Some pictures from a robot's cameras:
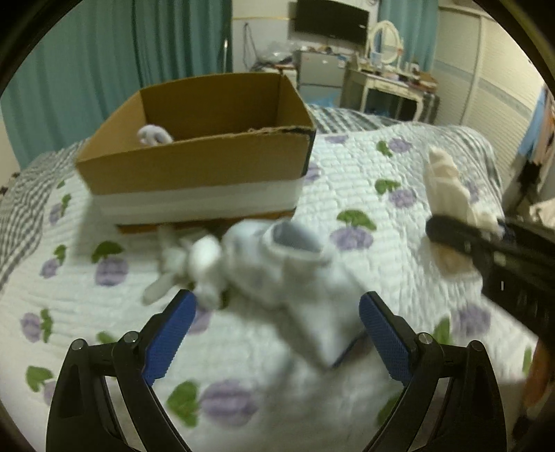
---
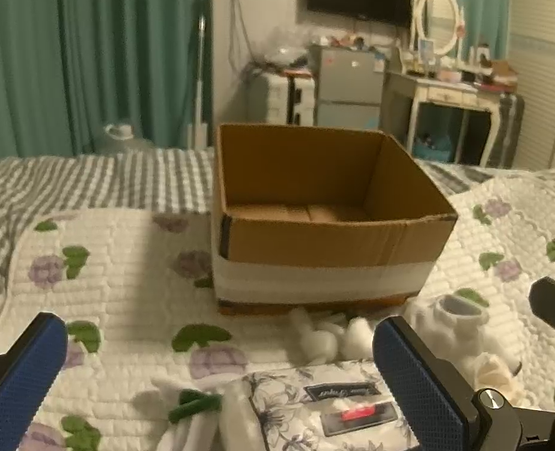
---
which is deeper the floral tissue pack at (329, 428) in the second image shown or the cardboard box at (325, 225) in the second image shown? cardboard box
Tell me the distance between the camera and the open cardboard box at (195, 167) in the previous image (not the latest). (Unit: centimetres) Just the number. 14.8
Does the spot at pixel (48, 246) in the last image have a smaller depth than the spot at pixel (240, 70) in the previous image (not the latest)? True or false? True
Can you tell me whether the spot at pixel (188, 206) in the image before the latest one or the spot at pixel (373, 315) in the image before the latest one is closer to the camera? spot at pixel (373, 315) in the image before the latest one
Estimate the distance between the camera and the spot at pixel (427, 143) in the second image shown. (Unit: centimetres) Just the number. 218.4
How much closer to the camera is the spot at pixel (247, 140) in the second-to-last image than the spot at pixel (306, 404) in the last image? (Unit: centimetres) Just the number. 4.4
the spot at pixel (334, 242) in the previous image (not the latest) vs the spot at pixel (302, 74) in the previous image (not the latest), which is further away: spot at pixel (302, 74) in the previous image (not the latest)
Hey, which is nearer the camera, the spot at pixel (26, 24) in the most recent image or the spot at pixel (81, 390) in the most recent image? spot at pixel (81, 390) in the most recent image
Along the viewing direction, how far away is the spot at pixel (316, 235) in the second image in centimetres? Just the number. 27.8
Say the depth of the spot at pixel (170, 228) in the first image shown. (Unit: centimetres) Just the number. 19.9
